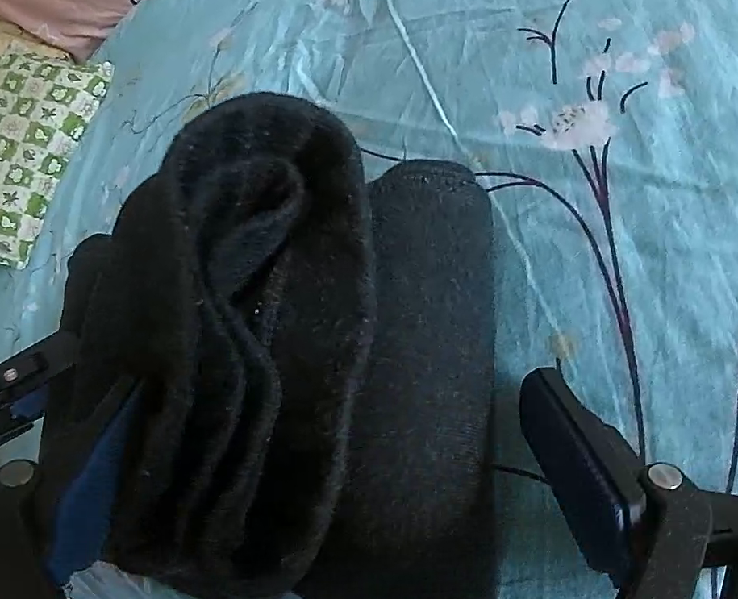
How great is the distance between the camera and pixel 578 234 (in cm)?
13.1

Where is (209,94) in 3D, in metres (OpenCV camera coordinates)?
(-0.136, -0.173, 0.384)

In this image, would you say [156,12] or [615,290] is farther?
[156,12]

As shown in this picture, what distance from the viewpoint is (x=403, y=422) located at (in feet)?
0.355

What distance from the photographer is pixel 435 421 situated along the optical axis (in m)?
0.110

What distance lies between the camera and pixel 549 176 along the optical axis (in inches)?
5.67

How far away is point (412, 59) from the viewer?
226 millimetres

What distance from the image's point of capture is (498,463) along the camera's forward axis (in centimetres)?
12.2

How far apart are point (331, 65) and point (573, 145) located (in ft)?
0.653

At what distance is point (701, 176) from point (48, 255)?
60.8cm

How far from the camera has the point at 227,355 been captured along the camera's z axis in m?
0.102

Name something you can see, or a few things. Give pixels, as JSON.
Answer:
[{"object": "black pants", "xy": [312, 349]}]

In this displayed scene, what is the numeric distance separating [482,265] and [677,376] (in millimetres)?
59

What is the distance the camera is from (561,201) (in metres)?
0.138

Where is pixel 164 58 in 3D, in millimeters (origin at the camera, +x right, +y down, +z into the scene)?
(-243, -281, 504)

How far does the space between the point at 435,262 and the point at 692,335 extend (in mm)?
67

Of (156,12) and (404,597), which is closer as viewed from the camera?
(404,597)

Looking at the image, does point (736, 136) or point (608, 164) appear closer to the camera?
point (736, 136)
